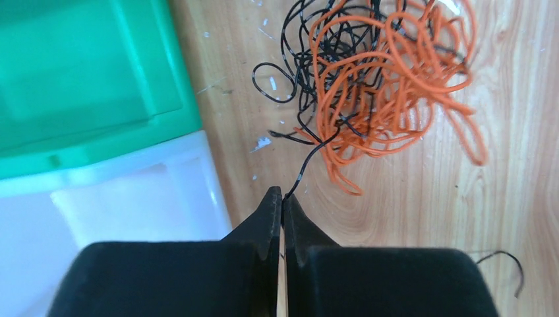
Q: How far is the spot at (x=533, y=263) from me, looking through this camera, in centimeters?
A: 20.5 centimeters.
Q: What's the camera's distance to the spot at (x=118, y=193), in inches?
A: 9.4 inches.
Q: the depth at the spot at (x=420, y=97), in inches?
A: 6.9 inches.
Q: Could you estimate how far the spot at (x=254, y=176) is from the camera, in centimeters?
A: 21.6 centimeters.
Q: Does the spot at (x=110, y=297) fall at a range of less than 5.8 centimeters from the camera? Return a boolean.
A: True
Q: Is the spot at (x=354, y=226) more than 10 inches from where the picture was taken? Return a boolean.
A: False
